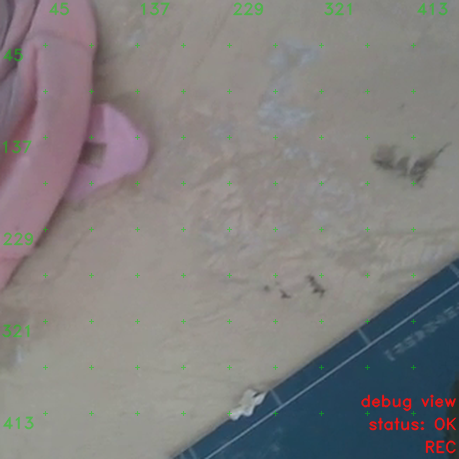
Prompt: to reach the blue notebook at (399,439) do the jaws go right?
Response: Yes

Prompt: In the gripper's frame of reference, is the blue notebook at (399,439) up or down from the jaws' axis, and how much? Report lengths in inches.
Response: 4.6 inches down

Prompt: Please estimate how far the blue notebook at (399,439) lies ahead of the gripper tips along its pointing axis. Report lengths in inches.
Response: 3.5 inches

